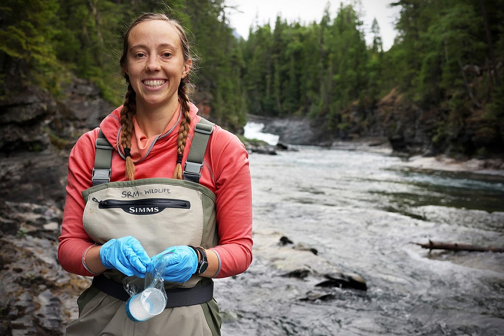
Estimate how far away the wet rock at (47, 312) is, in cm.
393.6
